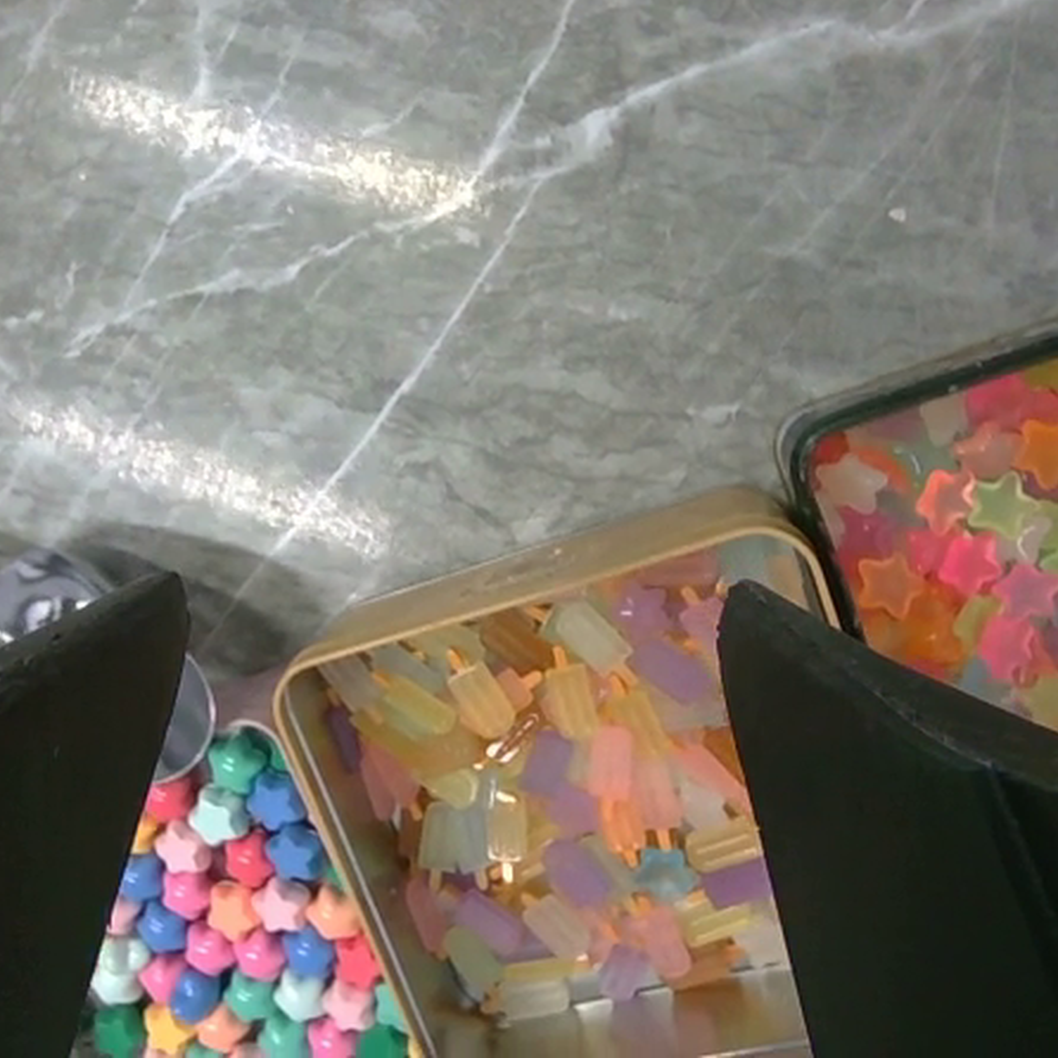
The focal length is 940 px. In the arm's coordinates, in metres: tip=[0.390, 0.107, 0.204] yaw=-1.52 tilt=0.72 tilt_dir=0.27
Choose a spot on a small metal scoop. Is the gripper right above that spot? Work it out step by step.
Small metal scoop: pixel (36, 589)
Going straight down, the gripper lands at: (569, 445)
Error right in the image ≈ -0.204 m
Error up in the image ≈ -0.059 m
Image right, in the arm's axes = (cos(yaw), sin(yaw)) = (cos(-1.52), sin(-1.52)) = (0.051, -0.999)
Image up, in the arm's axes = (-sin(yaw), cos(yaw)) = (0.999, 0.051)
Move = error right × image right + error up × image up = -0.204 × (0.051, -0.999) + (-0.059) × (0.999, 0.051) = (-0.069, 0.201) m
New position = tip + move = (0.390, 0.107) + (-0.069, 0.201) = (0.321, 0.308) m
Length of the move = √((-0.069)² + 0.201²) = 0.213 m
Lined up (within 0.02 m)? 0.213 ≥ 0.02, so no
